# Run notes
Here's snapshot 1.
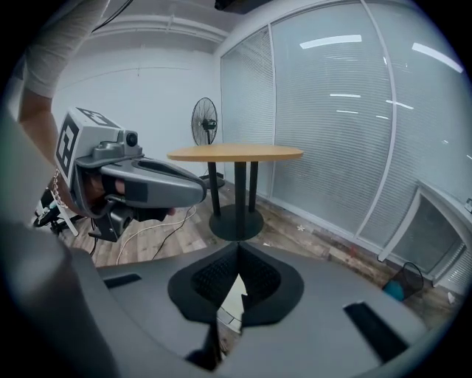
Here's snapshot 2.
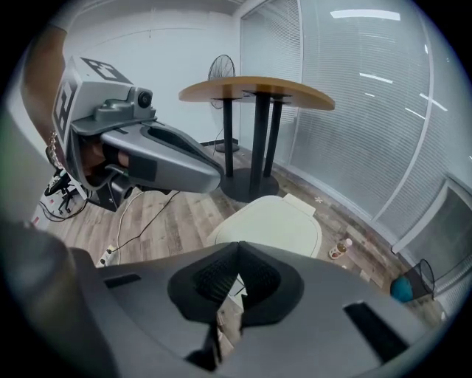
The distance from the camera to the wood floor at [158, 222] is 0.67 meters.
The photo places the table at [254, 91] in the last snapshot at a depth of 0.37 meters.
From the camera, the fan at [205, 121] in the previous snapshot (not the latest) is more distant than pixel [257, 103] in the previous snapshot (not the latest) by 0.36 meters.
